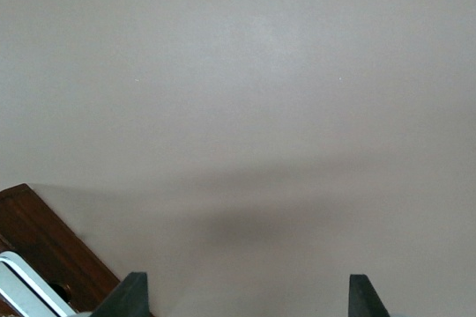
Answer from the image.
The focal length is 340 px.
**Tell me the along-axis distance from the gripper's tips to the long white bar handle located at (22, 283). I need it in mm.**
263 millimetres

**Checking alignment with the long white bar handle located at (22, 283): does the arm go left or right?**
left

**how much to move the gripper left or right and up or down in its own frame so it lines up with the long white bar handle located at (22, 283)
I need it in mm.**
315 millimetres to the left, then 168 millimetres down

